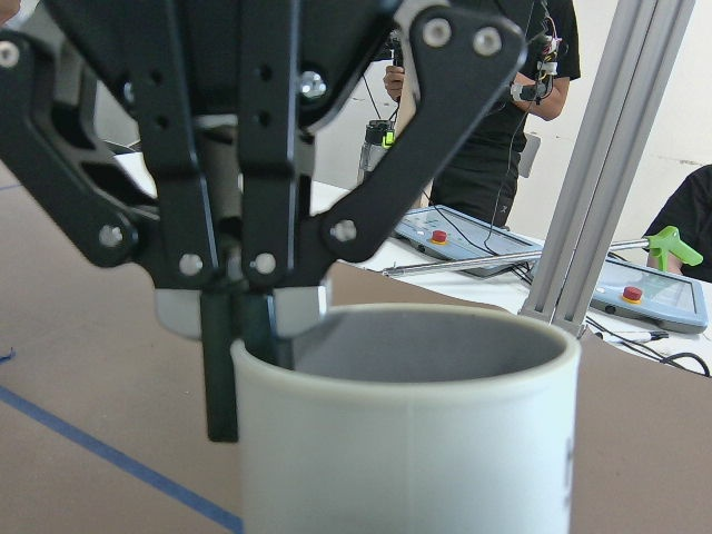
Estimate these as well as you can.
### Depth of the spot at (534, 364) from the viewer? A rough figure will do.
14 cm

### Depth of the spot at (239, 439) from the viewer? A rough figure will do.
12 cm

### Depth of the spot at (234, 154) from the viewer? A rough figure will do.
12 cm

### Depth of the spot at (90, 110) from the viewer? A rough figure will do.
13 cm

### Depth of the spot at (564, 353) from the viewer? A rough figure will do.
12 cm

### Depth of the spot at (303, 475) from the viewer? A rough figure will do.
10 cm

